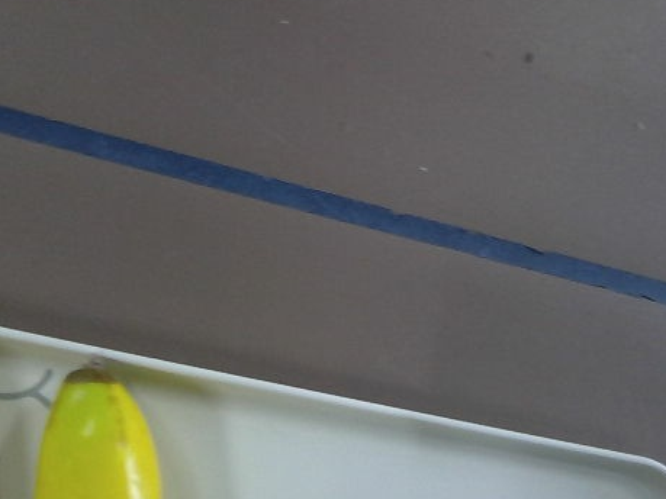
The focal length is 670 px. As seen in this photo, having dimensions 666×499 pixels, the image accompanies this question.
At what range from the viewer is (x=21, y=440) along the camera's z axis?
220mm

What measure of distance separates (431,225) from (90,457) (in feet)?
0.48

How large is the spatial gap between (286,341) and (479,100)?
0.12 m

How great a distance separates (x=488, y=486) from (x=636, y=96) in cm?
17.5

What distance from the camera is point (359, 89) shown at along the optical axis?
0.876ft

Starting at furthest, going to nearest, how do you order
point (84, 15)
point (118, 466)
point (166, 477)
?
point (84, 15) > point (166, 477) > point (118, 466)

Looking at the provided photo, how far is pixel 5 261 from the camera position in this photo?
0.23 meters

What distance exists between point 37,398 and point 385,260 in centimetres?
13.1

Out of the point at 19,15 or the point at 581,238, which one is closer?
the point at 19,15

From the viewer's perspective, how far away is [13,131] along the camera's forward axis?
242mm

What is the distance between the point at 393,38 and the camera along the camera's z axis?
27.3 cm

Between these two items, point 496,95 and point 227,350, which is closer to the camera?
point 227,350

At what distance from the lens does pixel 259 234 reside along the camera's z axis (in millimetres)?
252

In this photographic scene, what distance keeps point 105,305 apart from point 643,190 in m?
0.22

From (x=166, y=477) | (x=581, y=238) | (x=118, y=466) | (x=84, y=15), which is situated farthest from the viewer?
(x=581, y=238)

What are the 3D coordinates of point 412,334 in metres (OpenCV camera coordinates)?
(0.031, 0.033, 0.257)

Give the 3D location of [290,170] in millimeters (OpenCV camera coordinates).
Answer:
(-16, -30, 258)

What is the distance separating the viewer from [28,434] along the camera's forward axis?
0.724 ft

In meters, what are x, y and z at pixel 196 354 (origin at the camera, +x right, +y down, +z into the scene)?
(-0.049, 0.038, 0.241)

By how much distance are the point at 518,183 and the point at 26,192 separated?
0.18 metres

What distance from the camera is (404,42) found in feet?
0.90

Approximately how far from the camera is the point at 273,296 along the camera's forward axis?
249mm

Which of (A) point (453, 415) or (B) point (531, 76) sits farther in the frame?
(B) point (531, 76)
